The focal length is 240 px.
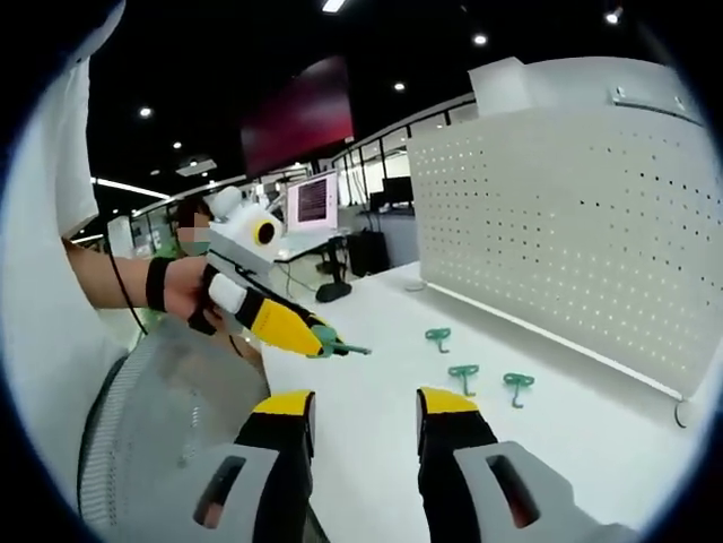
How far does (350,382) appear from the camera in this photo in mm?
323

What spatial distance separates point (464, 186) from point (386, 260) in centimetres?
242.0

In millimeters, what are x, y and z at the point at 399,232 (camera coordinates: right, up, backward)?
(363, 506, -2505)

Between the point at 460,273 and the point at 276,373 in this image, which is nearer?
the point at 276,373

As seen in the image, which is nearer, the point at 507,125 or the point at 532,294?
the point at 507,125

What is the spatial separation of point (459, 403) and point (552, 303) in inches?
13.80

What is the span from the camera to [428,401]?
0.294 ft

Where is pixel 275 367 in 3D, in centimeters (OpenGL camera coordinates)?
(-15.6, -15.1, -37.4)

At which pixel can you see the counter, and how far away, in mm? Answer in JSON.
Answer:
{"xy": [373, 419], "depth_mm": 256}

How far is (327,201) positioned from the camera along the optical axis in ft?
2.81

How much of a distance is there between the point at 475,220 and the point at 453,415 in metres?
0.42

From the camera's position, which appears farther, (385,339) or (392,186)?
(392,186)

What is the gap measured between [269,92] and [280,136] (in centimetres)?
24.1

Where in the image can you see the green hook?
(342,346)

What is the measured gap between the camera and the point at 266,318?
5.72 inches

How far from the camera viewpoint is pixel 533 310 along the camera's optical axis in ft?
1.13

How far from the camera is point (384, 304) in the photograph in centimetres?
54.6

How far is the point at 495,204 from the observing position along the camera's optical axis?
1.187 feet

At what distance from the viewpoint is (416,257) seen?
7.937 feet
